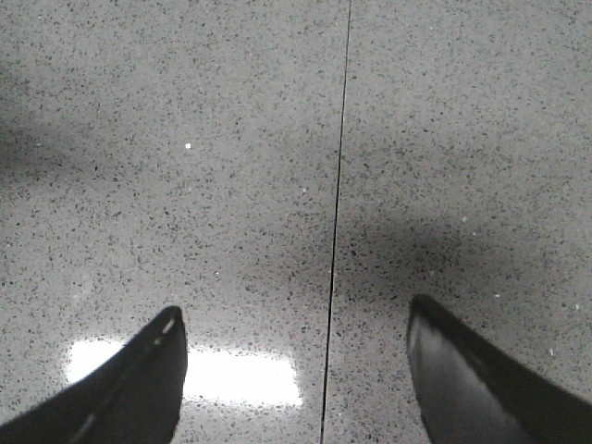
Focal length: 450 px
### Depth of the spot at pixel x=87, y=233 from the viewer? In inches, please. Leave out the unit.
12.5

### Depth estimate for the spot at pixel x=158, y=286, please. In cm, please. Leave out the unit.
31.2

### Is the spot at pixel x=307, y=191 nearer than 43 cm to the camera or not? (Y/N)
Y

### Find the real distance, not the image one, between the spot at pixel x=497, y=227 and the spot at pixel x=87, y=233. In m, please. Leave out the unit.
0.283

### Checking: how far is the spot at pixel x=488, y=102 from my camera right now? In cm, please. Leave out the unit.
32.9

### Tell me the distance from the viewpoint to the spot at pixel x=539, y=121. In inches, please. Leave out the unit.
12.8

